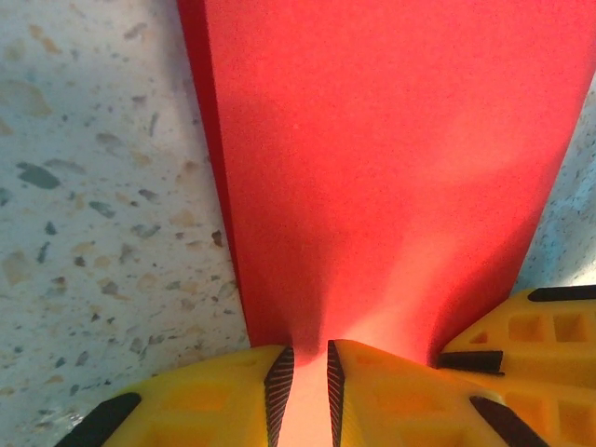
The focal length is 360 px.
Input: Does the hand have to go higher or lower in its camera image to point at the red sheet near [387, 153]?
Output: up
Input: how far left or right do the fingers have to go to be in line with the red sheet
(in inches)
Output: right: 0.7
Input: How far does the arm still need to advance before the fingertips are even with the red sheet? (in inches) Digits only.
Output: 0.5
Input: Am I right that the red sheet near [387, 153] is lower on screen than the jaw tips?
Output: no
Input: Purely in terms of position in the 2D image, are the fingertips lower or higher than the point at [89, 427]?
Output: higher
